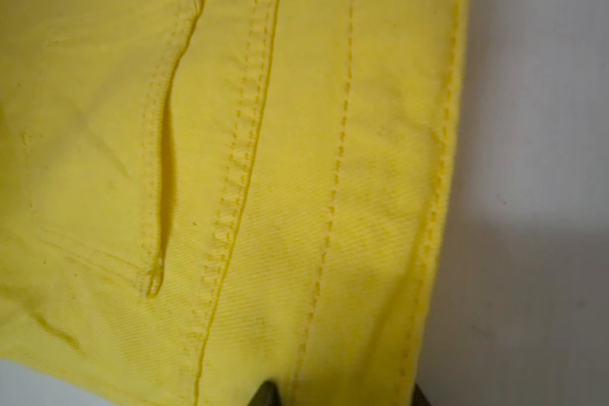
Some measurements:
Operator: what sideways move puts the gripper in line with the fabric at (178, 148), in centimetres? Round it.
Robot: left by 6 cm
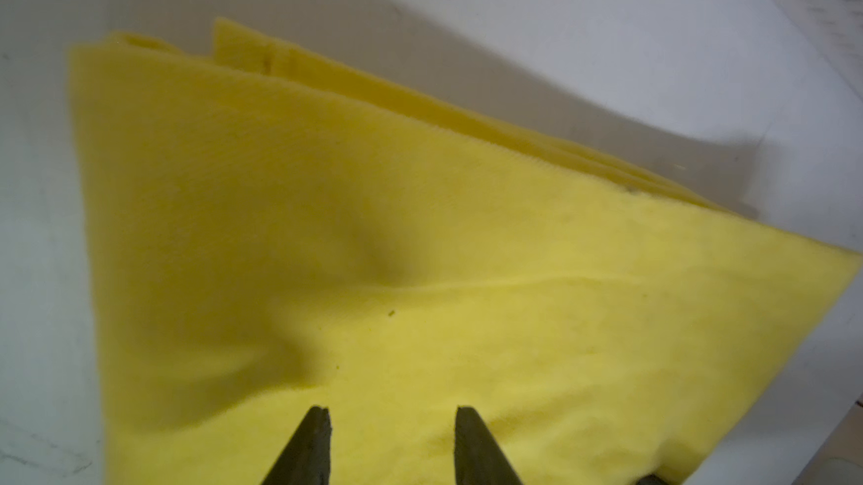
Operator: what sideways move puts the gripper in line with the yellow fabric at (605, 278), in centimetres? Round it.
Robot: right by 9 cm
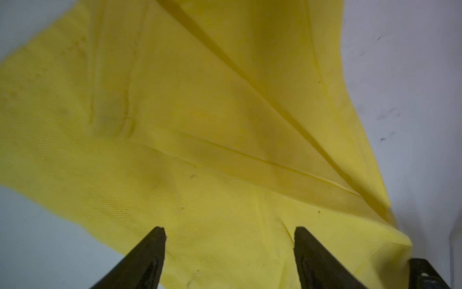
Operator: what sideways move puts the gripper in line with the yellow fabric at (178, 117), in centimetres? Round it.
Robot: left by 4 cm
